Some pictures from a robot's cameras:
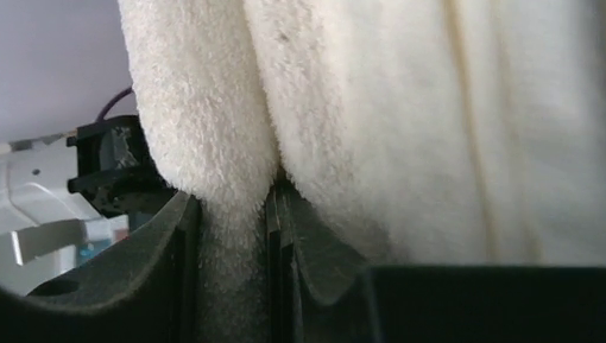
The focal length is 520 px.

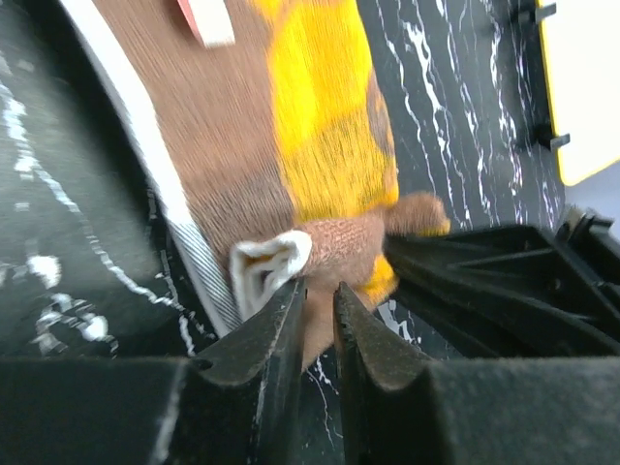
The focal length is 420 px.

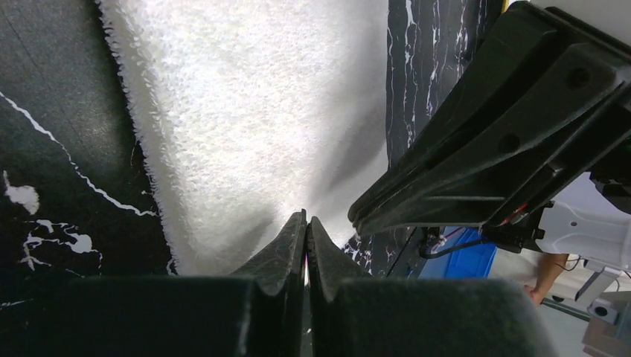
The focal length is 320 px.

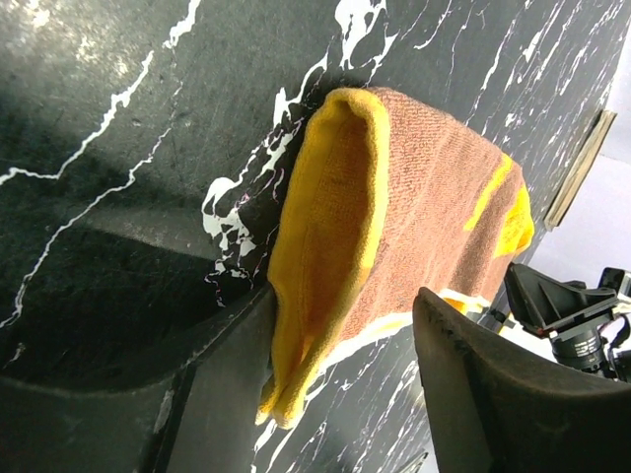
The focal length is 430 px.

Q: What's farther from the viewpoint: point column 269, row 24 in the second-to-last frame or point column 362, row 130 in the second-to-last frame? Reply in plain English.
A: Point column 362, row 130 in the second-to-last frame is deeper.
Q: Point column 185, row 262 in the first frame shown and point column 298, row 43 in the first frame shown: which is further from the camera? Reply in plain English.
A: Point column 298, row 43 in the first frame shown is more distant.
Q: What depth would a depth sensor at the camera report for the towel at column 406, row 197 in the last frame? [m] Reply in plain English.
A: I'd estimate 0.186 metres.
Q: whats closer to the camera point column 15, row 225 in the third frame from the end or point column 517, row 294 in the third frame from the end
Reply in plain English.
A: I'd say point column 15, row 225 in the third frame from the end.
